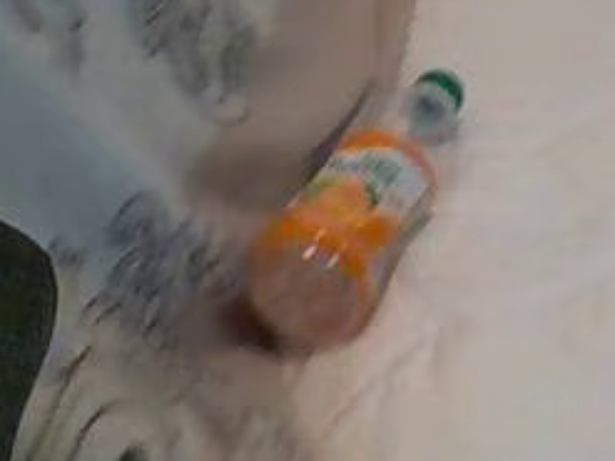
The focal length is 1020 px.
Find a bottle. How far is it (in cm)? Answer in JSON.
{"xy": [319, 267], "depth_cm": 42.9}
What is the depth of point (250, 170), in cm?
47.9
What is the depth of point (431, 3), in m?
0.71
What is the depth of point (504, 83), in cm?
59.8
